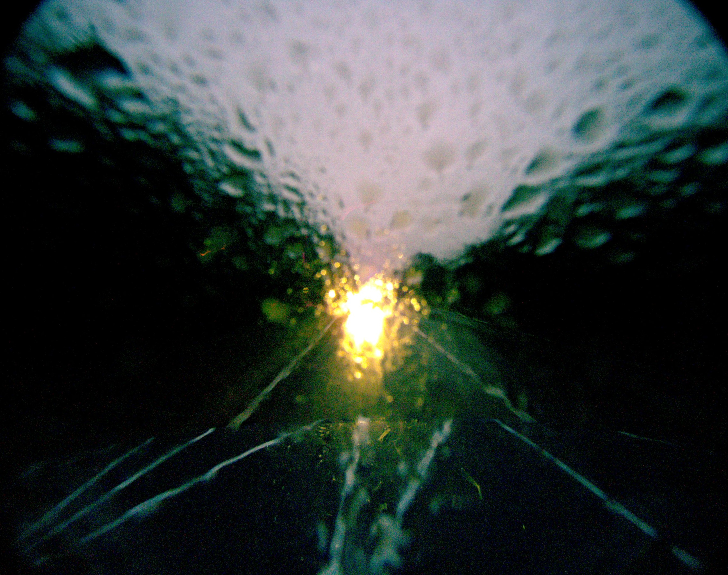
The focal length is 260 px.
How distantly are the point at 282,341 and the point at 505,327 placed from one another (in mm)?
8889

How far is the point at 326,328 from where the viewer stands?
10.7 metres

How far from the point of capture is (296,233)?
3455cm

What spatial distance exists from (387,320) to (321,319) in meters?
4.12

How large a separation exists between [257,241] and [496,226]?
98.6 feet

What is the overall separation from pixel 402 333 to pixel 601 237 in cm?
1080

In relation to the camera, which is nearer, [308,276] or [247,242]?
[247,242]

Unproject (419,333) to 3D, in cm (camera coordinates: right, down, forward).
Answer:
(190, 153, 906)

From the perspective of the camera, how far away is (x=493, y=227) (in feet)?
118

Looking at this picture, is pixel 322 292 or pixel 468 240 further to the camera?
pixel 322 292

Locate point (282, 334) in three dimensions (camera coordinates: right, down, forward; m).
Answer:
(-3.37, 1.81, 10.42)

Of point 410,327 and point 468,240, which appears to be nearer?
point 410,327

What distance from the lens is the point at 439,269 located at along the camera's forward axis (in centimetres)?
5646

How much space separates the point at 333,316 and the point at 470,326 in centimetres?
833

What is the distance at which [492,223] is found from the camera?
119 ft

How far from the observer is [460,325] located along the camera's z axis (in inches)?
433

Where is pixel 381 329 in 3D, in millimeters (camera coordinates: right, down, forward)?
(643, 1544, 10183)

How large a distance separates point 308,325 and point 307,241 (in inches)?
1072

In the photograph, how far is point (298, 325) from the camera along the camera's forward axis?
13179mm

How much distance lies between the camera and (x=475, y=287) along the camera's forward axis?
39927 millimetres

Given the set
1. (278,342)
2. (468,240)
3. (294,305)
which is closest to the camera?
(278,342)

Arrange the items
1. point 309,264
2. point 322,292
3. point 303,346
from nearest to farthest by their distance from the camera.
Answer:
point 303,346 → point 309,264 → point 322,292

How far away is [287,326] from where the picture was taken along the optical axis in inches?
505
